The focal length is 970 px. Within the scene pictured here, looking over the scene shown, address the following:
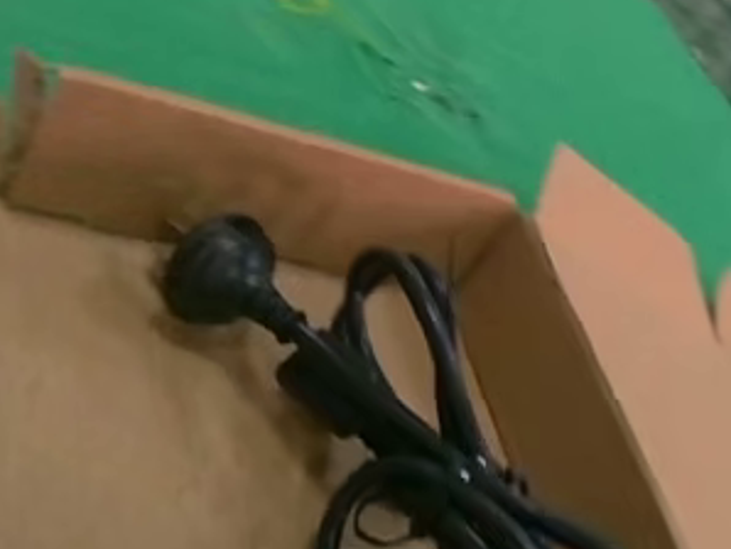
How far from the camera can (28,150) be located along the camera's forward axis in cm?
28.7

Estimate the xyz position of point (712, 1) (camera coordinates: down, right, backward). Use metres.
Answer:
(-1.310, 1.660, -4.385)

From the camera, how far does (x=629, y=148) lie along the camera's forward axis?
23.40 inches

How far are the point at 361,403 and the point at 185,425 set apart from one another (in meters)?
0.051

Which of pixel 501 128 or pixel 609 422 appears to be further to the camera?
pixel 501 128

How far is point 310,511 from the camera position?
11.33 inches

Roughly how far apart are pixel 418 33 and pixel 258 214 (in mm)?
255

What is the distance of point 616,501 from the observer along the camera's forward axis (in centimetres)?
30.5

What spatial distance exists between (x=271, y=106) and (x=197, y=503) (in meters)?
0.201

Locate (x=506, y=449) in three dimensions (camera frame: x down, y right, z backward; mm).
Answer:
(63, 51, -347)

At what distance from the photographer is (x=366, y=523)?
29.5 centimetres

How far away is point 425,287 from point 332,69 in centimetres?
21.5

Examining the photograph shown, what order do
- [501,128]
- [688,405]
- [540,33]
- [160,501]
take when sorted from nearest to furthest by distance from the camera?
1. [160,501]
2. [688,405]
3. [501,128]
4. [540,33]

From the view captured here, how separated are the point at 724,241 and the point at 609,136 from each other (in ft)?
0.317

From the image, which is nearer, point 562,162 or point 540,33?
point 562,162

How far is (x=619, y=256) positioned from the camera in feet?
1.313

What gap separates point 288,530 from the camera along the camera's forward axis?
0.279 meters

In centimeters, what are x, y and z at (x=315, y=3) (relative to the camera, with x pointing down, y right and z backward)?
(-14.4, -2.6, -50.7)

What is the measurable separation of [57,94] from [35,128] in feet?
0.044

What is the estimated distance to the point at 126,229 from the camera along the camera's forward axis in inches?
12.56

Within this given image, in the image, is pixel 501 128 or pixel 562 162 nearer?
pixel 562 162

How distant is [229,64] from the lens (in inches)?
16.73

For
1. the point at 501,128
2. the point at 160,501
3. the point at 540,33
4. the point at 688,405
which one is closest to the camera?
the point at 160,501
